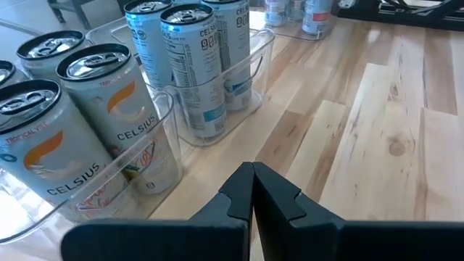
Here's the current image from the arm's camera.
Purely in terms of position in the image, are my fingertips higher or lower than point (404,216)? higher
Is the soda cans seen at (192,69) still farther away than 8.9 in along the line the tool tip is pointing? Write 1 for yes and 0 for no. 0
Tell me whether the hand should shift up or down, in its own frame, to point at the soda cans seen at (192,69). up
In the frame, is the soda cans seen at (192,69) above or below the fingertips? above
